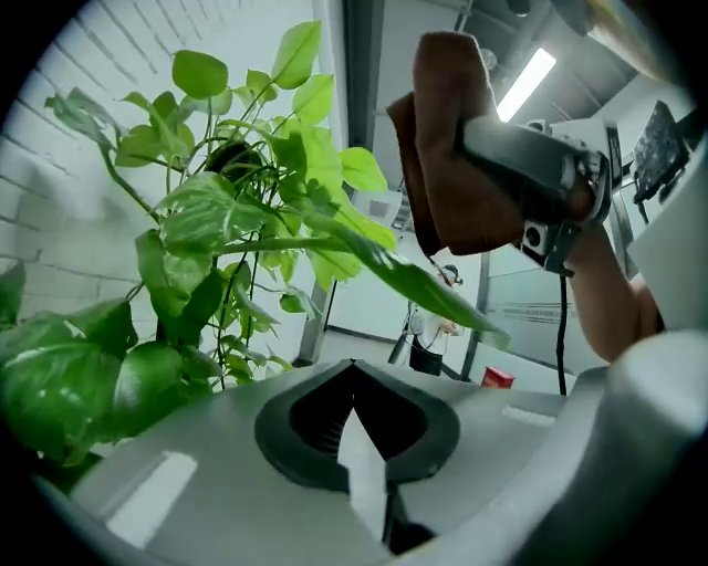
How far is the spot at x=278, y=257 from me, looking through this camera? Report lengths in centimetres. That's 50 centimetres.
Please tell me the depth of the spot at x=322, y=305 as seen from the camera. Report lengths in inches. 81 inches or so.
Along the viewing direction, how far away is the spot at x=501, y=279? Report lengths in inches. Around 80 inches.
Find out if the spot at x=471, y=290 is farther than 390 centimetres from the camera No.
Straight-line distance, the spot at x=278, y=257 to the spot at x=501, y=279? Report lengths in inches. About 114 inches apart.
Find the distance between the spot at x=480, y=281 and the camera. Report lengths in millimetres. Depth: 2390 millimetres.
